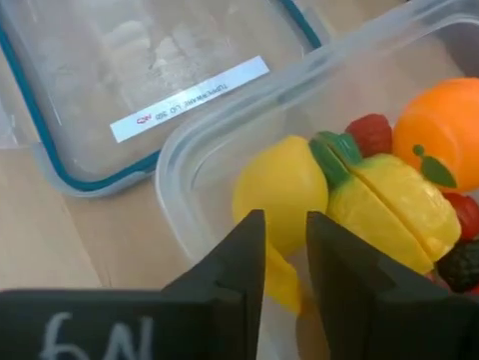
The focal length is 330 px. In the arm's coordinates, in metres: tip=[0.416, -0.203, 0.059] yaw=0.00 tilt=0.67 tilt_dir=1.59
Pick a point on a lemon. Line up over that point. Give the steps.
Lemon: pixel (281, 190)
Where the gripper would land: (282, 244)
Error right in the picture ≈ 0.000 m
Error up in the picture ≈ 0.021 m
Picture right, in the arm's axes = (cos(yaw), sin(yaw)) = (cos(0.00), sin(0.00)) = (1.000, 0.000)
Picture up, in the arm's axes = (-sin(yaw), cos(yaw)) = (0.000, 1.000)
Move = error right * picture right + error up * picture up = 0.000 * (1.000, 0.000) + 0.021 * (0.000, 1.000) = (0.000, 0.021) m
Target = tip + move = (0.416, -0.203) + (0.000, 0.021) = (0.416, -0.182) m
Distance to move = sqrt(0.000^2 + 0.021^2) = 0.021 m
Lined up before the move (within 0.02 m)? 0.021 >= 0.02, so no
